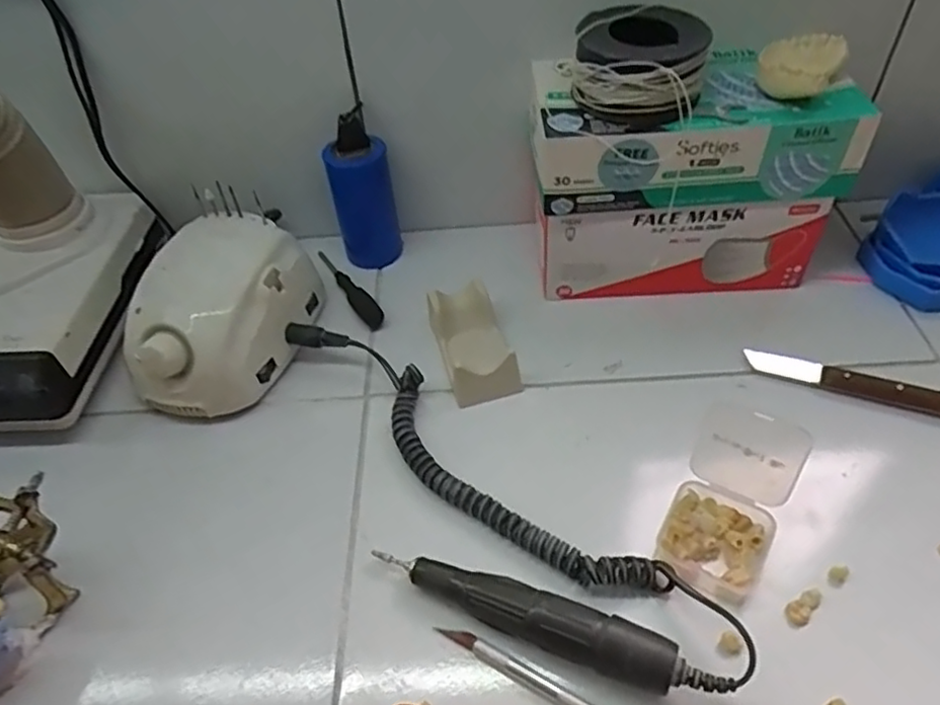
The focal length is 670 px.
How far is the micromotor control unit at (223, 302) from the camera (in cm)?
48.4
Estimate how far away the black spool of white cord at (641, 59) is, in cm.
43.6
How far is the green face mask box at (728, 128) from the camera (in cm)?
47.0
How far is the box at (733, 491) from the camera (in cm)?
37.5
